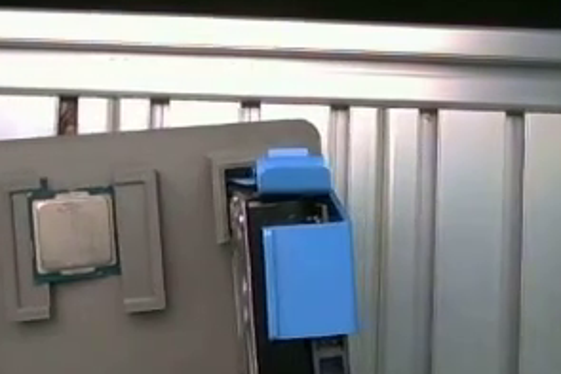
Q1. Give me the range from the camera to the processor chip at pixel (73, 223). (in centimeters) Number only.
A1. 31.2

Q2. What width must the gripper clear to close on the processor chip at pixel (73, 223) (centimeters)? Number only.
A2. 3.2

